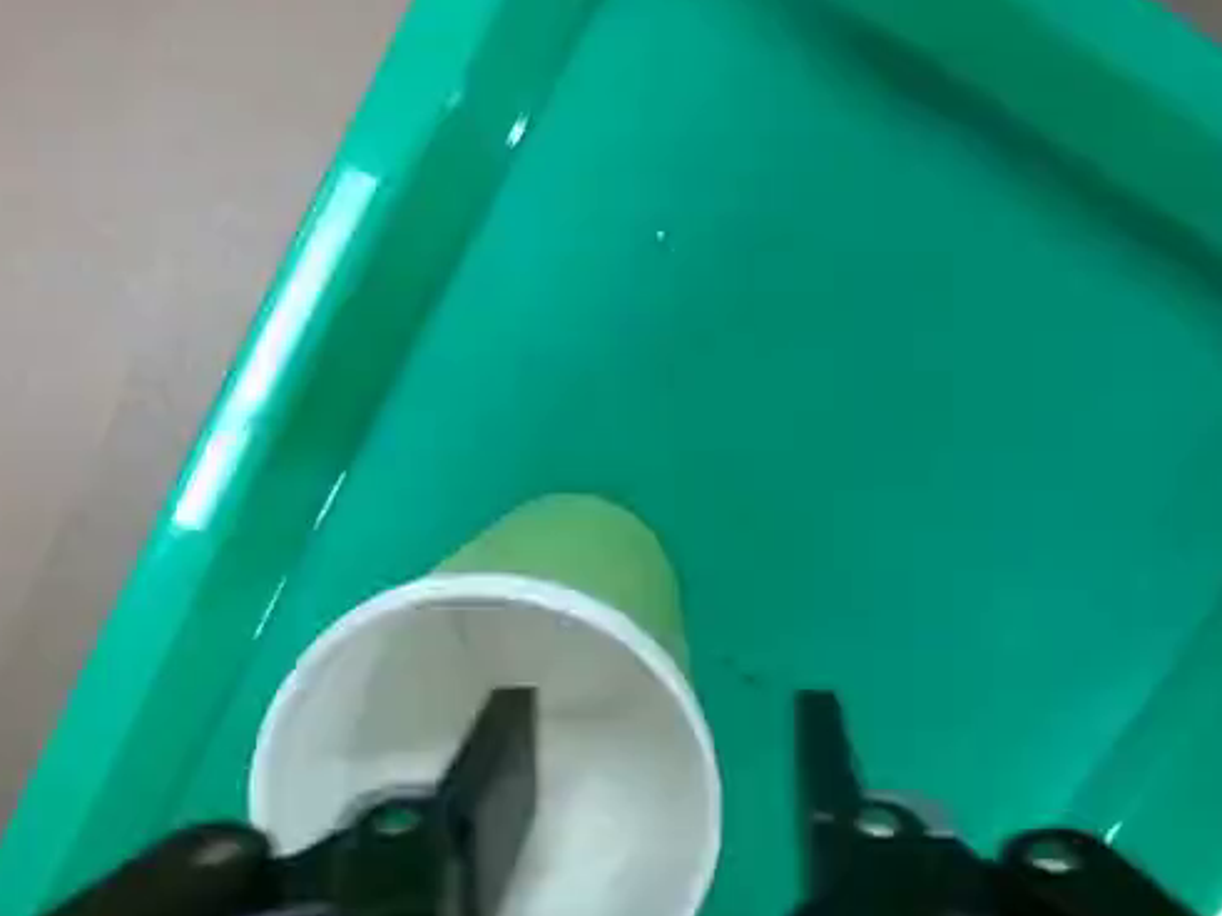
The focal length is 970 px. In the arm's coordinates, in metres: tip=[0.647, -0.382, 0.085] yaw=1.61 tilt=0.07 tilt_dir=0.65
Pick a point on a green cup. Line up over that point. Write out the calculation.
Green cup: pixel (611, 810)
Where the gripper would land: (667, 737)
Gap right in the image ≈ -0.010 m
Gap up in the image ≈ -0.018 m
Image right, in the arm's axes = (cos(yaw), sin(yaw)) = (cos(1.61), sin(1.61)) = (-0.039, 0.999)
Image up, in the arm's axes = (-sin(yaw), cos(yaw)) = (-0.999, -0.039)
Move = gap right × image right + gap up × image up = -0.010 × (-0.039, 0.999) + (-0.018) × (-0.999, -0.039) = (0.018, -0.009) m
Target = tip + move = (0.647, -0.382) + (0.018, -0.009) = (0.665, -0.391) m
Distance to move = √(0.018² + (-0.009)²) = 0.02012 m
Lined up to begin with (within 0.02 m)? 0.02012 ≥ 0.02, so no
